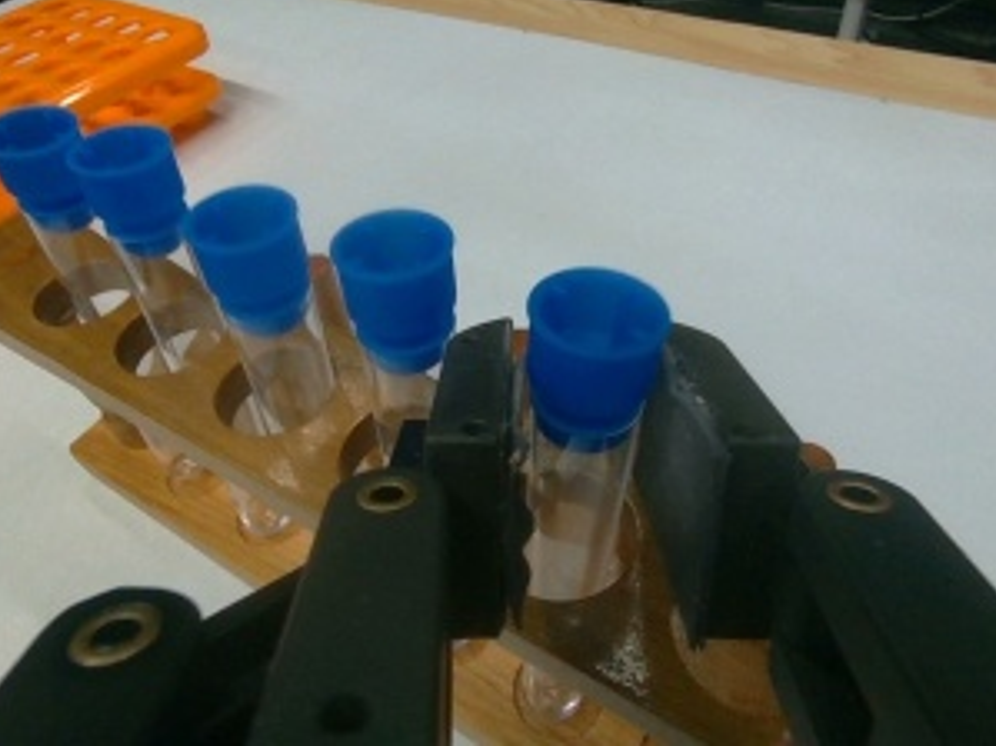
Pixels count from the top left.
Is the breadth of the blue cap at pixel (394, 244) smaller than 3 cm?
Yes
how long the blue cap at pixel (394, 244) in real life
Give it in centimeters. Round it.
That's around 2 cm.
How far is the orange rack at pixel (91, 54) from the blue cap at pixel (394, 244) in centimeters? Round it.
approx 34 cm
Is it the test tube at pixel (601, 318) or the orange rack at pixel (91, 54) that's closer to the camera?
It looks like the test tube is nearer.
